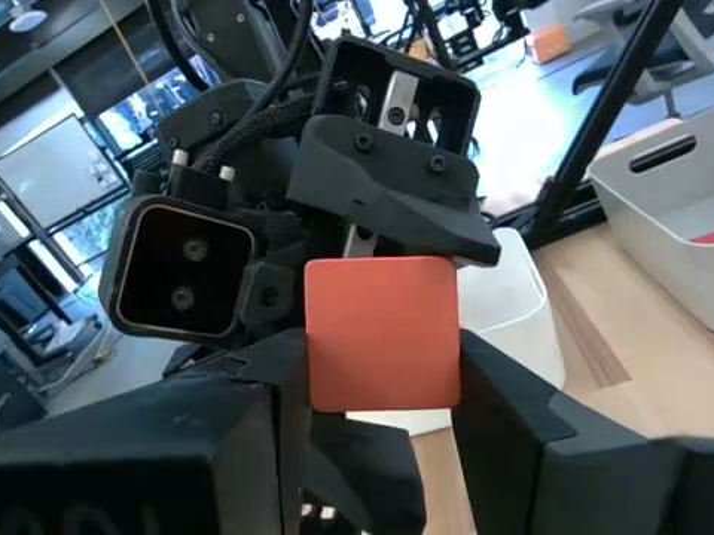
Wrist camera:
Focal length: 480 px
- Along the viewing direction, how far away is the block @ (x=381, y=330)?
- It's roughly 9.5 cm from the lens.
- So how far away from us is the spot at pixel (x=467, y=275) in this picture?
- Around 44.8 cm.
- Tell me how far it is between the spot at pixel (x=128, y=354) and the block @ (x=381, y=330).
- The distance is about 358.8 cm.
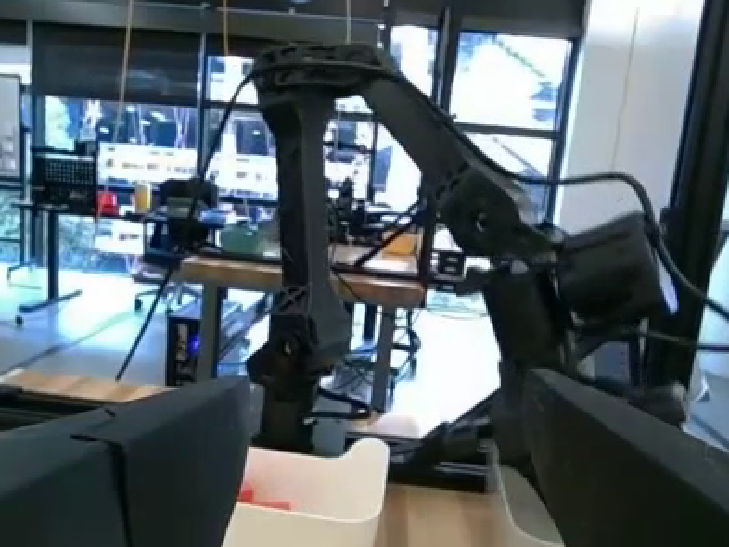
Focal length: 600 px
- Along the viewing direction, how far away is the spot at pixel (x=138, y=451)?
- It's roughly 6.4 cm from the lens.
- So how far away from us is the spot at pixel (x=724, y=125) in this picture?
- Around 55.3 cm.
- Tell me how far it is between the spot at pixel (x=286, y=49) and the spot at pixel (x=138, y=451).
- The distance is about 55.0 cm.
